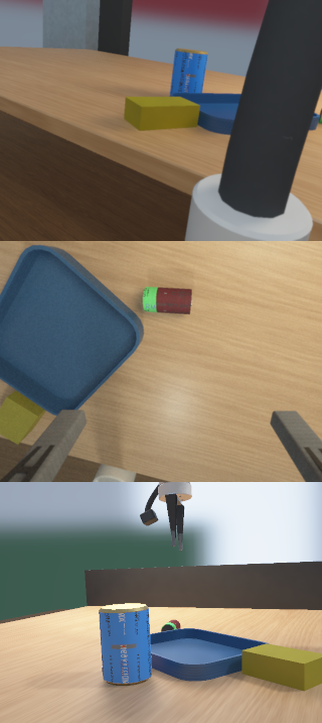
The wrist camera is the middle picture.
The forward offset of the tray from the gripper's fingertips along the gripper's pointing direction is 8 inches.
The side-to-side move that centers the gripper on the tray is 7 inches left.
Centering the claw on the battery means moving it 0 inches left and 1 inch up.
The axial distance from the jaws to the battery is 7 inches.
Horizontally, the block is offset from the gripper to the left.
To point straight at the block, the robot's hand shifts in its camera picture down.
